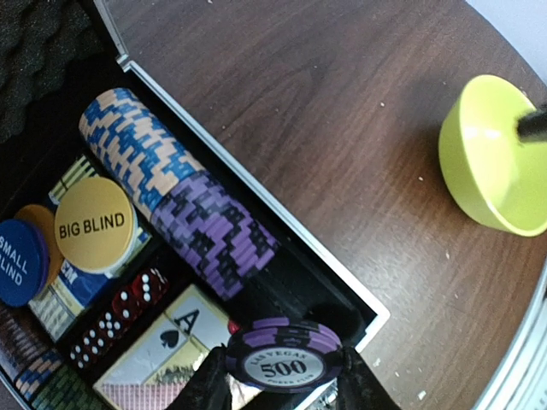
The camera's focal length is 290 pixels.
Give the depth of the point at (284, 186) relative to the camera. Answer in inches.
Looks like 6.8 inches.
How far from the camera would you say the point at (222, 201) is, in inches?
The point at (222, 201) sits about 5.0 inches away.
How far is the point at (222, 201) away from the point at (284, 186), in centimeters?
Around 5.5 centimeters.
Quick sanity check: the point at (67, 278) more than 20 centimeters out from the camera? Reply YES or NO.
NO.
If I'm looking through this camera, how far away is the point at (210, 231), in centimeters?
The point at (210, 231) sits about 11.9 centimeters away.
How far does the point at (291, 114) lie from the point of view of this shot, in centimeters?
Its depth is about 18.0 centimeters.
